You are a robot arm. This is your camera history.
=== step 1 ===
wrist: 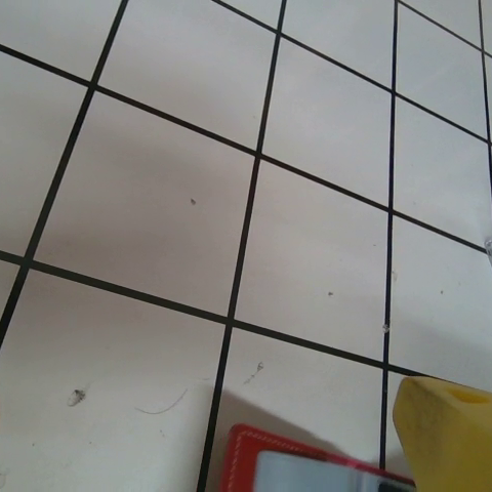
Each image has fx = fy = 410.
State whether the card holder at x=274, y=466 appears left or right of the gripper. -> I'd say right.
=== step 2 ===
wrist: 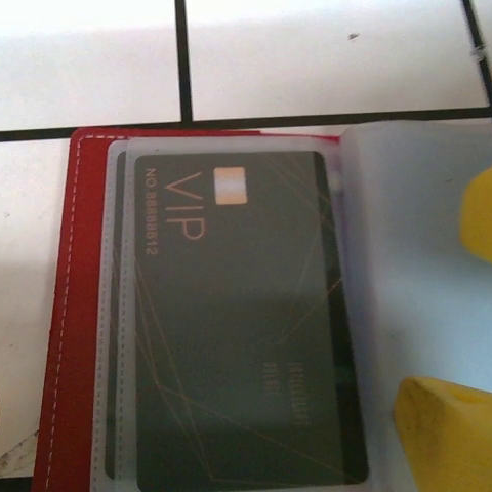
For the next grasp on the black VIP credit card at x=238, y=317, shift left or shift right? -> That's right.
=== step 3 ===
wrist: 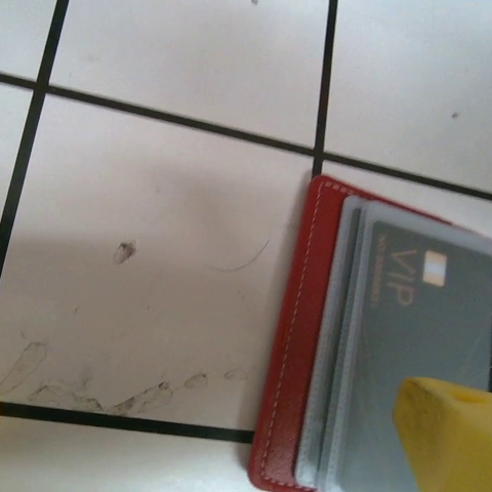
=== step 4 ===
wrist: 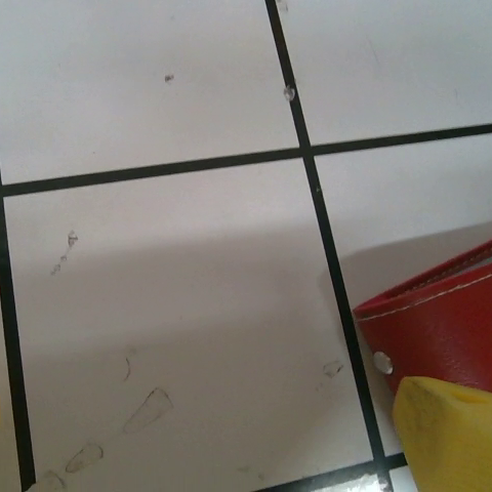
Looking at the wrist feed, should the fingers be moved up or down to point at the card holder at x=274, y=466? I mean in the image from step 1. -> Nudge it down.
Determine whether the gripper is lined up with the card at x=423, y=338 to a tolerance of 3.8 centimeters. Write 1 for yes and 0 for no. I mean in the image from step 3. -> 0
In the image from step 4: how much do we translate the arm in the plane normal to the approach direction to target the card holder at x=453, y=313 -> Move 6.8 centimeters to the right and 1.0 centimeters up.
